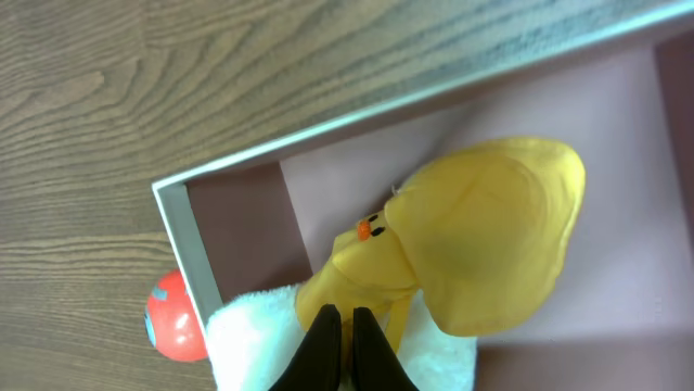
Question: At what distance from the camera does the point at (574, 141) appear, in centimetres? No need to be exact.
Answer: 16 centimetres, roughly.

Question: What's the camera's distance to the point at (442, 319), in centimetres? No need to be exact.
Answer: The camera is 9 centimetres from the point at (442, 319).

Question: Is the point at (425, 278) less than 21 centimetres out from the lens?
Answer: Yes

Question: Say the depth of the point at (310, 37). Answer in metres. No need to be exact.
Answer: 0.19 metres from the camera.

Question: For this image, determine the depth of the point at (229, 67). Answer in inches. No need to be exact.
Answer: The point at (229, 67) sits about 8 inches away.

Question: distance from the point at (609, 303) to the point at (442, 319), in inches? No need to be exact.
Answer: ~5 inches

